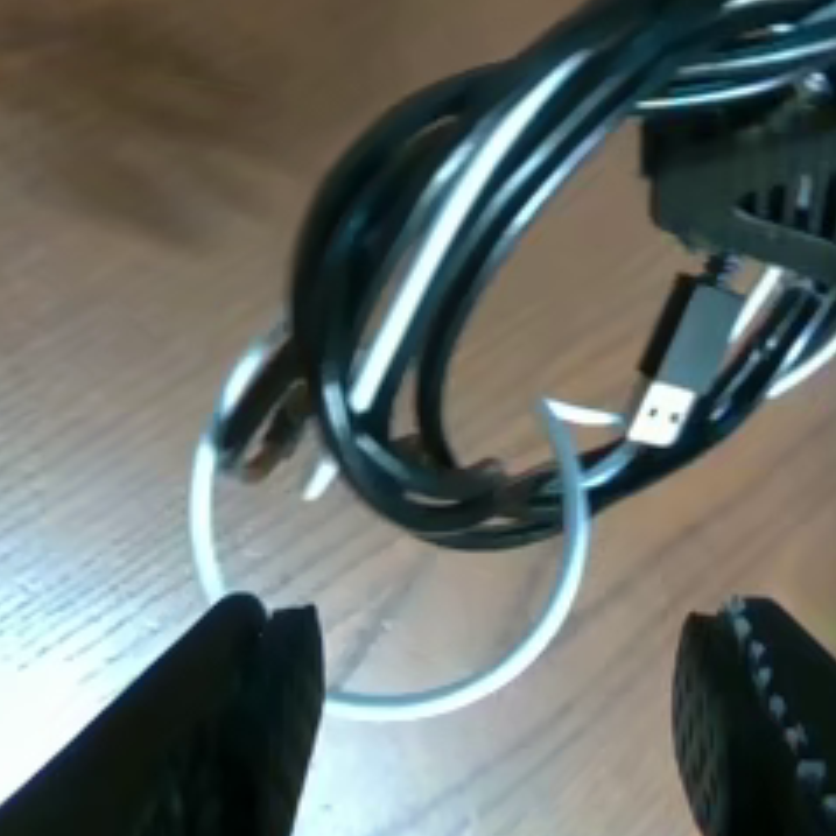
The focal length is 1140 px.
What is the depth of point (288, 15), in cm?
31.0
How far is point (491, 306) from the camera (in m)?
0.354
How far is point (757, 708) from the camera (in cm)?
8.0
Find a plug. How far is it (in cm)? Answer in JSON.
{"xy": [683, 358], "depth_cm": 21.4}
